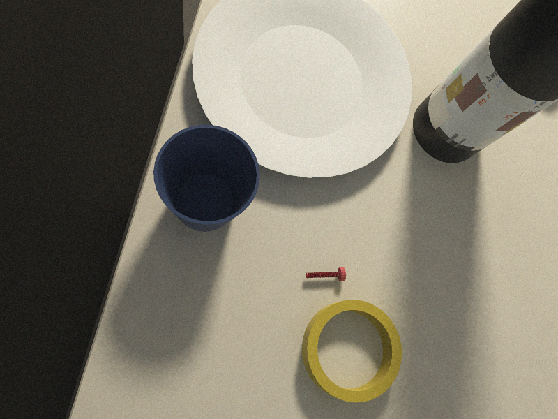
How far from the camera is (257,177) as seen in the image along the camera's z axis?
0.425m

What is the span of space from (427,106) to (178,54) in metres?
0.929

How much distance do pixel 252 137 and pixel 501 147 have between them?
309mm

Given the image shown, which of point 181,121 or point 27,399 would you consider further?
point 27,399

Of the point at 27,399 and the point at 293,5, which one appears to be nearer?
the point at 293,5

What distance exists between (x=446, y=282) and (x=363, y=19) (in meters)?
0.325

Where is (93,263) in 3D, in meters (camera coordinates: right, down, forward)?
(-0.371, 0.108, 0.959)

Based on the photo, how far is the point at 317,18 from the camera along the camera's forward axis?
22.80 inches

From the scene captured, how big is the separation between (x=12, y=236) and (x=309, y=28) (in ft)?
1.390

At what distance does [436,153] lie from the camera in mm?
555

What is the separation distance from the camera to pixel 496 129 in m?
0.477

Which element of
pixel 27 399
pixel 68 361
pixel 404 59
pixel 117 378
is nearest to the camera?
pixel 117 378

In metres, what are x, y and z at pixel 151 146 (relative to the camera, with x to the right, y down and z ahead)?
(-0.333, -0.163, 1.254)

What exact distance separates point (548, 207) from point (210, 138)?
414 millimetres

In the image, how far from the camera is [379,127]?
54.6 centimetres

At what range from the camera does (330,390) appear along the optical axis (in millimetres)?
453

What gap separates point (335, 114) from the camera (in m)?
0.554

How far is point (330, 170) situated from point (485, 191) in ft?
0.642

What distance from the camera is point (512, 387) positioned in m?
0.510

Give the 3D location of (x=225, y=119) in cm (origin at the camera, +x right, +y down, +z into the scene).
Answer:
(-5.7, -9.6, 51.4)

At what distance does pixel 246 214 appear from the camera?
1.669ft

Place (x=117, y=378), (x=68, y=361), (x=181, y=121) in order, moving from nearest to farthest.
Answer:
(x=117, y=378) < (x=181, y=121) < (x=68, y=361)
